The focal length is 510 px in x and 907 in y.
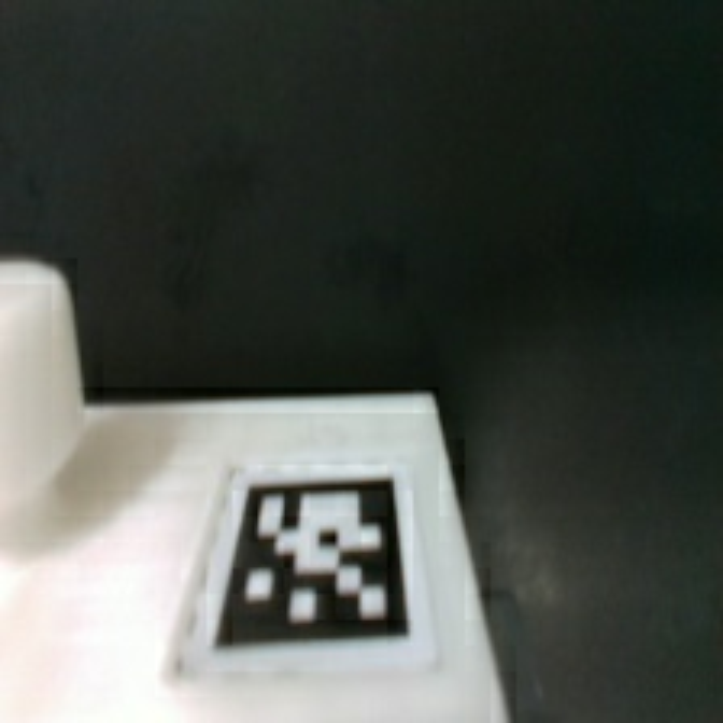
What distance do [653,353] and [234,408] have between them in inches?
3.03

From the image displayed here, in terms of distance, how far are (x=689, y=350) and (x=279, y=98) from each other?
80 mm

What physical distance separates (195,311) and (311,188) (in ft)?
0.08

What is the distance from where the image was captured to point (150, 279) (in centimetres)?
9.0

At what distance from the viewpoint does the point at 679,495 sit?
0.332ft

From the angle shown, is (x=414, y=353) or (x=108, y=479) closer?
(x=108, y=479)

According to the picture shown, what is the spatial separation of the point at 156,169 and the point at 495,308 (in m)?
0.06

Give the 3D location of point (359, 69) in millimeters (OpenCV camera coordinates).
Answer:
(-1, -27, 86)

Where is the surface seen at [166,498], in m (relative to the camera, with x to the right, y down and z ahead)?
(-0.028, 0.011, 0.070)

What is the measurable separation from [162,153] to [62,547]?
0.04 metres

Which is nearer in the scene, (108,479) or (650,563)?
(108,479)

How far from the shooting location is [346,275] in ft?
0.30

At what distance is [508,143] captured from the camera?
89 mm

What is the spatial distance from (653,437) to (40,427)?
103mm

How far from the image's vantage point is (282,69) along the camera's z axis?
0.09 meters

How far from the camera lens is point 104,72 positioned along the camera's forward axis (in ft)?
0.28

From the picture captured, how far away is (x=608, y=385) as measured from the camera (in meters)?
0.10

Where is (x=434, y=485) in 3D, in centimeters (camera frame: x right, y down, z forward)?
(1.0, 1.0, 7.2)

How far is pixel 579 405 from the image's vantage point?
0.10 meters

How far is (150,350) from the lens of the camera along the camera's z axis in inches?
3.64

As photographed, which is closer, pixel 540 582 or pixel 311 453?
pixel 311 453
